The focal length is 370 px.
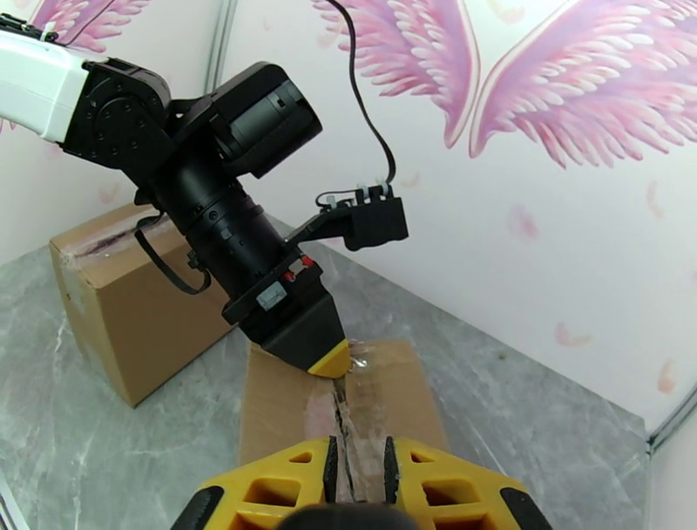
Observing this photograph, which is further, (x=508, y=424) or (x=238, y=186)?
(x=508, y=424)

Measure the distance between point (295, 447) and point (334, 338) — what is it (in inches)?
6.55

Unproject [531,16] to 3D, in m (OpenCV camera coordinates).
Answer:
(0.258, -0.375, 0.405)

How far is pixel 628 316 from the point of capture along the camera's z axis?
464 millimetres

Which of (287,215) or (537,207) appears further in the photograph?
(287,215)

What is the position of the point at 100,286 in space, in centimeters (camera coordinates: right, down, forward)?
(-21.9, 1.7, 25.0)

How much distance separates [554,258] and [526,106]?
0.771 feet

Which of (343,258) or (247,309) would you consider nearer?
(247,309)

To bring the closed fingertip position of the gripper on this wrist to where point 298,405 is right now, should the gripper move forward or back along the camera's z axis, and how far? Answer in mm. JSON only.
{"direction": "forward", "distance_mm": 134}

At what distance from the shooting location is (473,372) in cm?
51.7

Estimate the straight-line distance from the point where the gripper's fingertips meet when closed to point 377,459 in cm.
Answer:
12.4

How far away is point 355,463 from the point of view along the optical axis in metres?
0.189

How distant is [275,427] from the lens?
20.5 centimetres

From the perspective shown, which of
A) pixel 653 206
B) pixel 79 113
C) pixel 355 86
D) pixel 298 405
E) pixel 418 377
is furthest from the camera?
pixel 355 86

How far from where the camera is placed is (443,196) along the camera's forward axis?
581mm

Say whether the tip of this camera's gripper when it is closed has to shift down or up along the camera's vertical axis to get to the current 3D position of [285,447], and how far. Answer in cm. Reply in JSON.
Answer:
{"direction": "down", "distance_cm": 5.8}

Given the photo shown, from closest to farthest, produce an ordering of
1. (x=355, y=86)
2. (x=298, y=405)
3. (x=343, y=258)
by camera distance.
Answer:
(x=298, y=405) < (x=355, y=86) < (x=343, y=258)

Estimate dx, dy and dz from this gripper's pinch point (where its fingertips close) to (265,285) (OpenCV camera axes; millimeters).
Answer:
(-58, -38, 124)

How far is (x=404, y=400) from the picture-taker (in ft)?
0.799

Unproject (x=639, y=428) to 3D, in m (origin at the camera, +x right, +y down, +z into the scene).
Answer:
(0.503, 0.292, 0.454)

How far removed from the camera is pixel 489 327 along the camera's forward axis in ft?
1.985

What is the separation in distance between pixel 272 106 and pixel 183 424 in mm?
327

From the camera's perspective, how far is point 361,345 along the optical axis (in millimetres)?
281

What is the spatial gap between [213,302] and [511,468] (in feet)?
1.385

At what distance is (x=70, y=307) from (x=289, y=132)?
1.035 ft

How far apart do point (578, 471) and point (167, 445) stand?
1.697 feet

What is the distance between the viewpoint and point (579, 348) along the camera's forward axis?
52.4 centimetres
